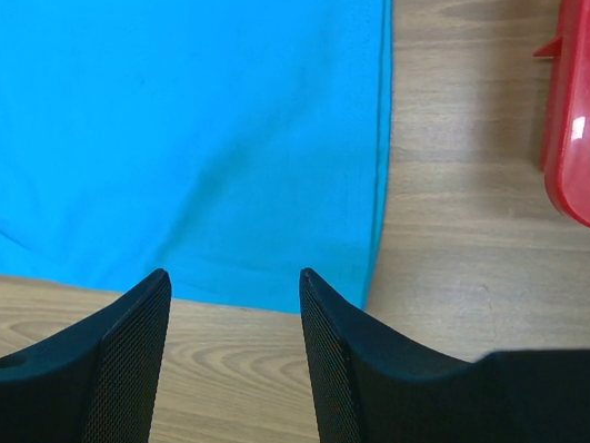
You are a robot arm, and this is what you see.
Input: State the lateral offset of the cloth seen at x=111, y=116 with respect to the gripper tips. Use mm.
Output: Left by 83 millimeters
Input: What forward advance puts the fingertips level with the cloth seen at x=111, y=116, in mm?
Output: 156 millimeters
